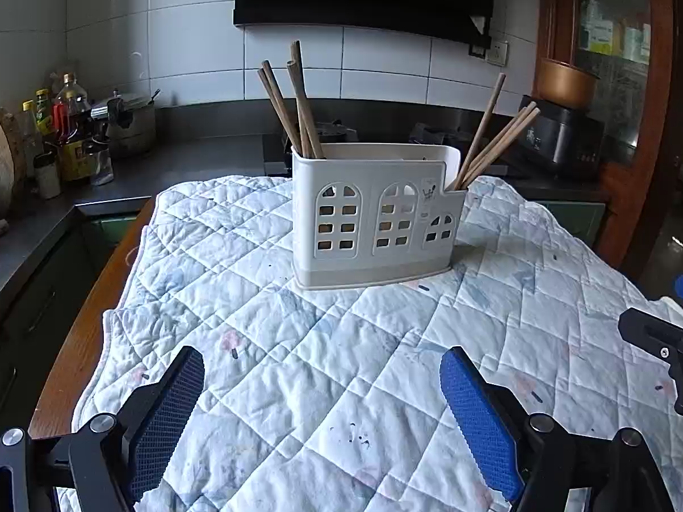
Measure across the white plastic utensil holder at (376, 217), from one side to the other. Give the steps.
True size ≈ 15.5 cm
Edges: (379, 144), (380, 283)
Size in the image = √((380 - 379)² + (283 - 144)²) = 139 px
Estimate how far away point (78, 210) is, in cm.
63.2
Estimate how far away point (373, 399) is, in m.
0.257
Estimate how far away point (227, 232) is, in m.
0.486
